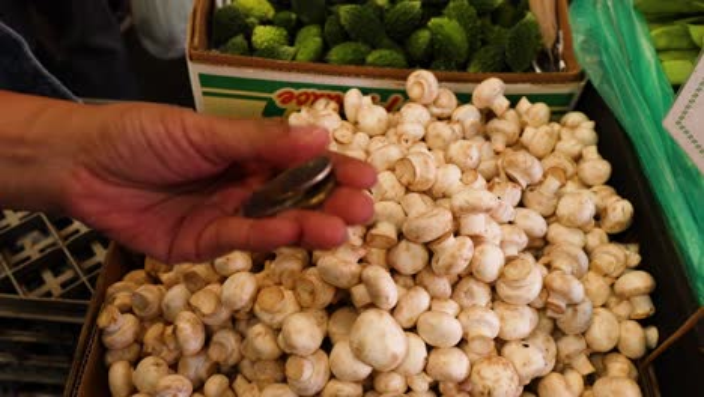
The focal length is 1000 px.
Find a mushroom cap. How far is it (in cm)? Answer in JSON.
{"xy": [378, 340], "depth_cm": 56.8}
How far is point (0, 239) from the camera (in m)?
0.74
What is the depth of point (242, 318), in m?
0.63
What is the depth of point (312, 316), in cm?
60.4
